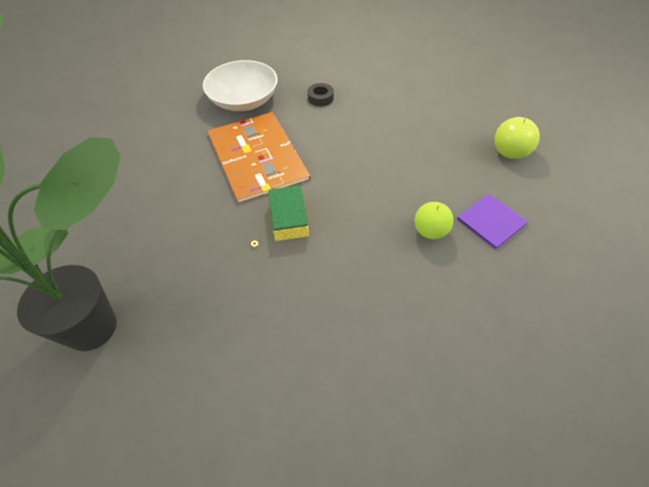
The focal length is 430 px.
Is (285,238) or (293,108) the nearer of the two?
(285,238)

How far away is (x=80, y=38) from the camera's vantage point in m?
1.086

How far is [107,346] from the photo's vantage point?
0.603 m

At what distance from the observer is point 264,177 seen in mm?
777

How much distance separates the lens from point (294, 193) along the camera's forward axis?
0.720 metres

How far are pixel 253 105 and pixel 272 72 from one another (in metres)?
0.107

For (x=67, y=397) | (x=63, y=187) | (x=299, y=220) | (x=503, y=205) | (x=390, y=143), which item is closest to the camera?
(x=63, y=187)

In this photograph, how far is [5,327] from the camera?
0.623m

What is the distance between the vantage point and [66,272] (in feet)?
1.868

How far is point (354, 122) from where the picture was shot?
0.878 m

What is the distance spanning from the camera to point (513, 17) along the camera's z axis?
1.110 metres

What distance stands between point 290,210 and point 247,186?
115 mm

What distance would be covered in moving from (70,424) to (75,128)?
1.982 ft

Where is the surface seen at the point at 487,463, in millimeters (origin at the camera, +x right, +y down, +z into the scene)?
(194, 261, 510)

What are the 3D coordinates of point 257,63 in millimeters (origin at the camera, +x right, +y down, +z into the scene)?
(-145, -390, 933)

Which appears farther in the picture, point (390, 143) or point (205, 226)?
point (390, 143)

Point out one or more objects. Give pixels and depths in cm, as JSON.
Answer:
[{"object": "book", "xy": [257, 157], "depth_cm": 80.8}, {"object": "tile", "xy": [492, 221], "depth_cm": 71.3}, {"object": "sponge", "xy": [288, 213], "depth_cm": 69.6}]

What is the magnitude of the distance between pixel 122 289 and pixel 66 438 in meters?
0.212
